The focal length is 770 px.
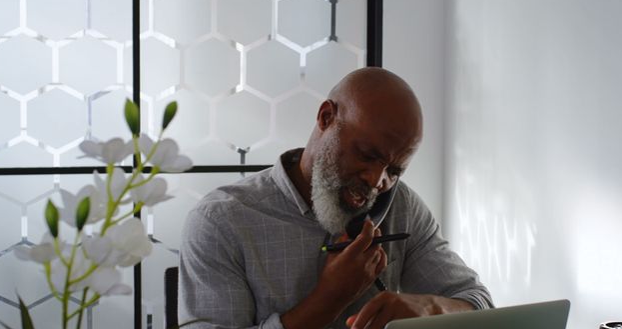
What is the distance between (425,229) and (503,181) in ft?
2.34

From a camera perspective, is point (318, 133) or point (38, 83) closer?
point (318, 133)

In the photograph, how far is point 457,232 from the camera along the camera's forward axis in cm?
288

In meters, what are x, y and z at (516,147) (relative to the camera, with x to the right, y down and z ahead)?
(0.64, -0.05, 2.39)

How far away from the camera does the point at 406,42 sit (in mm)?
2944

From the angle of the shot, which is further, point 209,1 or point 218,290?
point 209,1

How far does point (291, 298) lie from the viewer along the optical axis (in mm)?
1669

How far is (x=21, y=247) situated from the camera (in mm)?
682

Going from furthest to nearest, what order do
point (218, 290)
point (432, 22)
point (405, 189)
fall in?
point (432, 22), point (405, 189), point (218, 290)

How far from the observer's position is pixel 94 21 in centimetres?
258

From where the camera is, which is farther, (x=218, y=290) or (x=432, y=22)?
(x=432, y=22)

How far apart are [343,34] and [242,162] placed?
0.63 m

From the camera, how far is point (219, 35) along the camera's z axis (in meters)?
2.74

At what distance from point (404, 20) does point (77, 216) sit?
2436 millimetres

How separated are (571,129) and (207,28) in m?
1.31

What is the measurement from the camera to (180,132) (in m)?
2.71

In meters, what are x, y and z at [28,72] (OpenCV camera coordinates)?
(-0.93, -0.30, 2.52)

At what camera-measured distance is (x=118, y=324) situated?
2686 mm

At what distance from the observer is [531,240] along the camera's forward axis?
2.30m

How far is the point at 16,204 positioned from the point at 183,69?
0.72 meters

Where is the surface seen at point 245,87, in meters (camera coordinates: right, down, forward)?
(-0.24, -0.28, 2.79)

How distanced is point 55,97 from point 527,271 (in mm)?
1616

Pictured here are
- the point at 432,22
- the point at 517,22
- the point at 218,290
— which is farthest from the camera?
the point at 432,22
